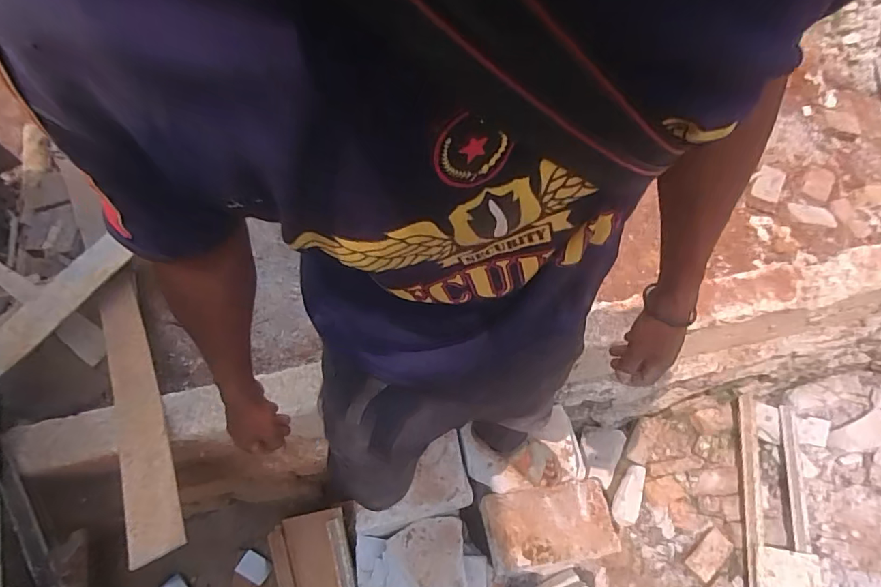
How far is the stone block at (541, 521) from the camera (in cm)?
140.1
